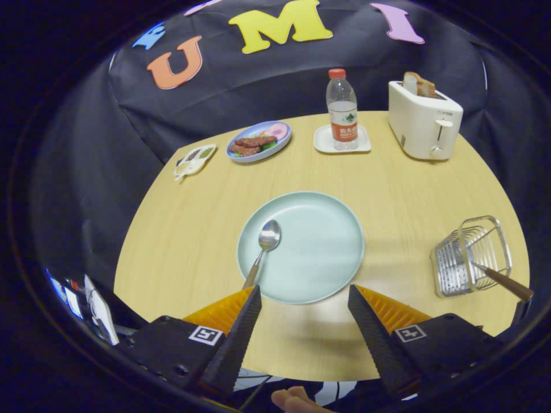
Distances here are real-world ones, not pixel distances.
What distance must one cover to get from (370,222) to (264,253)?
0.194 meters

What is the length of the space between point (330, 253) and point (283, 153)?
342 mm

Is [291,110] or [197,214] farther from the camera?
[291,110]

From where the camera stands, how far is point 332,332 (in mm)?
194

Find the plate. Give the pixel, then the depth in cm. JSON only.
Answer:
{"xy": [323, 252], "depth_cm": 28.0}

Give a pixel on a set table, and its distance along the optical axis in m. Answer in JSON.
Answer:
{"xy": [392, 189], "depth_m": 0.309}

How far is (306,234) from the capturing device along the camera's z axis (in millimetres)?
311

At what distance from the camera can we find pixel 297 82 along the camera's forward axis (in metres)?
0.560

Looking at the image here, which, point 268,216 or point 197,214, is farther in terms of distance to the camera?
point 197,214

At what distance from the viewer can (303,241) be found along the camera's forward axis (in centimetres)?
30.5

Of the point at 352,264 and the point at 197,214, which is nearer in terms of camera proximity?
the point at 352,264

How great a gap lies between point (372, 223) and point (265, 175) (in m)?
0.286

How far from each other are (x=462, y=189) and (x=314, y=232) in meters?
0.347

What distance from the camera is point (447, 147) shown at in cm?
24.6

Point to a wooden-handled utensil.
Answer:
(504,281)

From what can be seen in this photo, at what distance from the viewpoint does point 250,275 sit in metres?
0.264

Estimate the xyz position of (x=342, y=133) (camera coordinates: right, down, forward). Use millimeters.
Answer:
(145, -191, 370)

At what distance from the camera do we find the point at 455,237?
0.457ft

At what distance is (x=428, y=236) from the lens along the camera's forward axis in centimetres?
22.6

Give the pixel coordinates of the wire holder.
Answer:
(464,258)

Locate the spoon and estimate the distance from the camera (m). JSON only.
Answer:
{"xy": [264, 245], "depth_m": 0.318}

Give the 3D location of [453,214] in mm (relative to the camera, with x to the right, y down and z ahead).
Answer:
(325, 16, 221)
